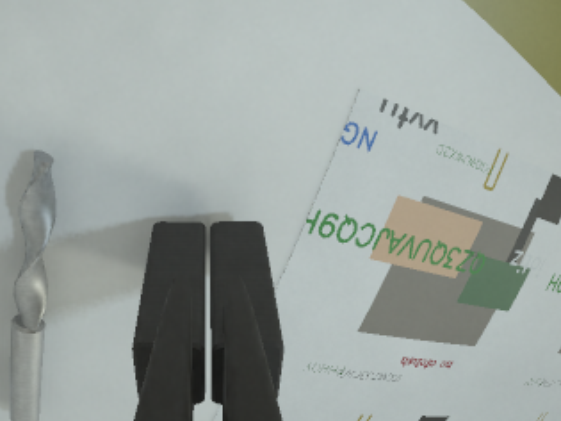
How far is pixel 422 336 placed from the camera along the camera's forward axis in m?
0.136

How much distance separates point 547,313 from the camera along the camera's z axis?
0.153 meters

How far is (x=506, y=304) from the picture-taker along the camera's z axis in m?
0.143

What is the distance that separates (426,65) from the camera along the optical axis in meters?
0.106
